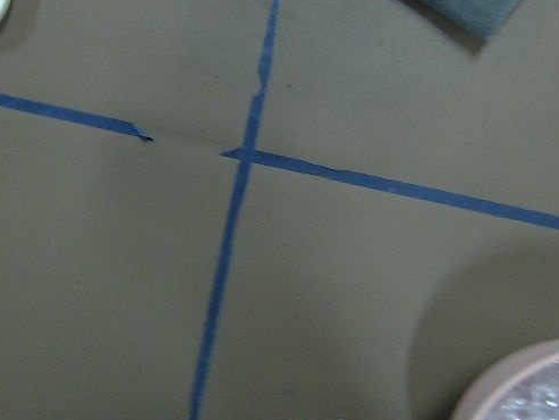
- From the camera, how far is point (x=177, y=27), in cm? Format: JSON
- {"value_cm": 39.6}
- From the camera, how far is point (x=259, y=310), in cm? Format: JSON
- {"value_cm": 40.3}
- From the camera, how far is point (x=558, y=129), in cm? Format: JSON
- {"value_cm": 38.4}
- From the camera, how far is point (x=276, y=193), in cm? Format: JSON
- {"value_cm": 39.8}
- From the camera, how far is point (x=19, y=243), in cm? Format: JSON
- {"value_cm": 41.1}
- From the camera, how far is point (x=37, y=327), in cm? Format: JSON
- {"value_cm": 41.4}
